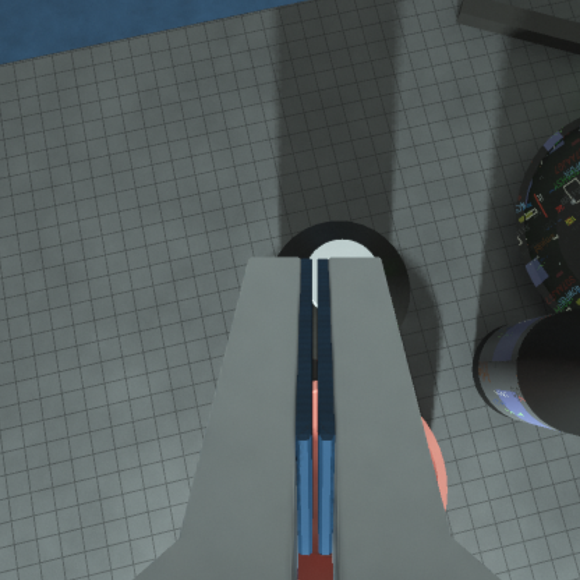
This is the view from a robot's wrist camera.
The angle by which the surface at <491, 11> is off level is 1 degree.
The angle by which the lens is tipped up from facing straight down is 8 degrees.
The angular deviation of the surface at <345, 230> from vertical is 37 degrees.
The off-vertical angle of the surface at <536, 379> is 29 degrees.
